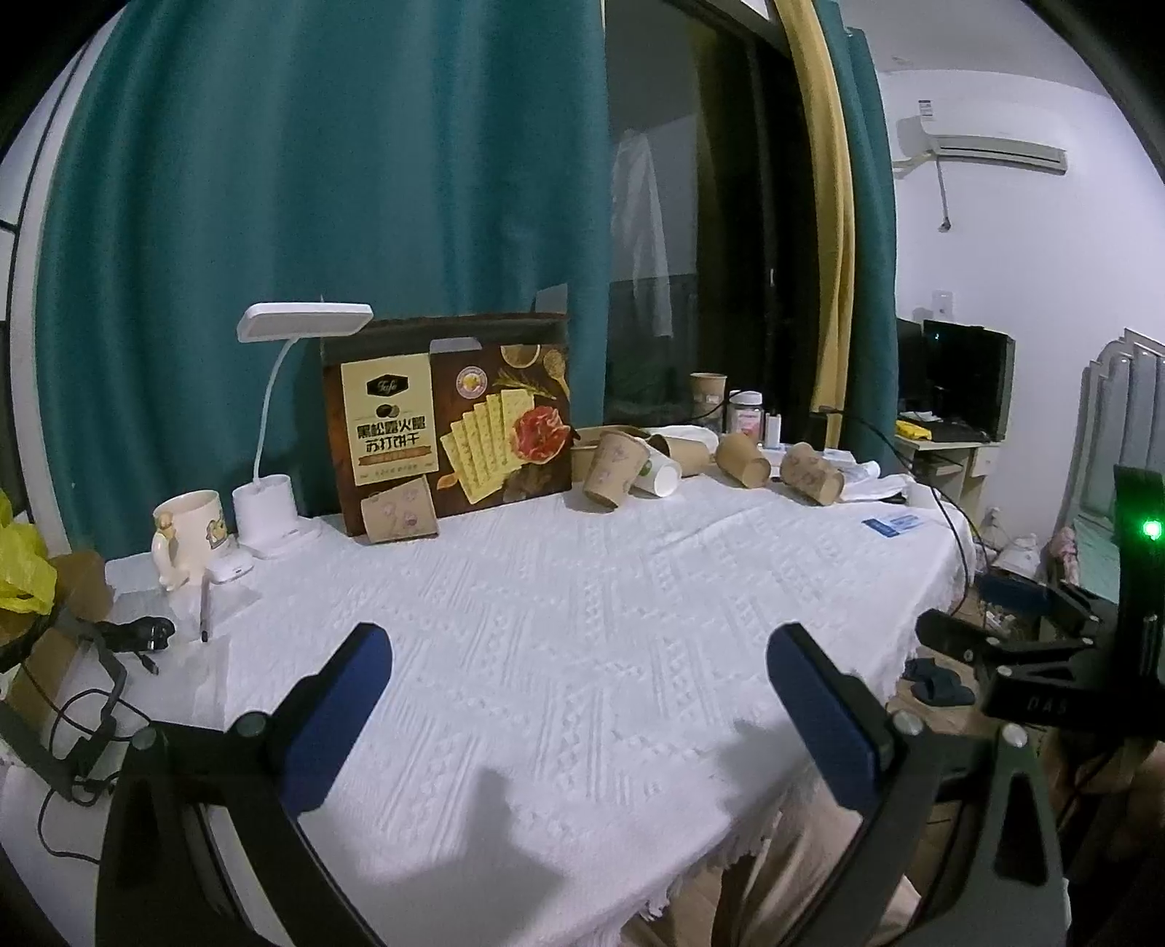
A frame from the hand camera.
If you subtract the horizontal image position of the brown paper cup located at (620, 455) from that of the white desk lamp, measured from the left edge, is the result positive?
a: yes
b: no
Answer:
b
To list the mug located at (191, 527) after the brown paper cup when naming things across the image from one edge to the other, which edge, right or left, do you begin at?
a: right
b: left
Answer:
a
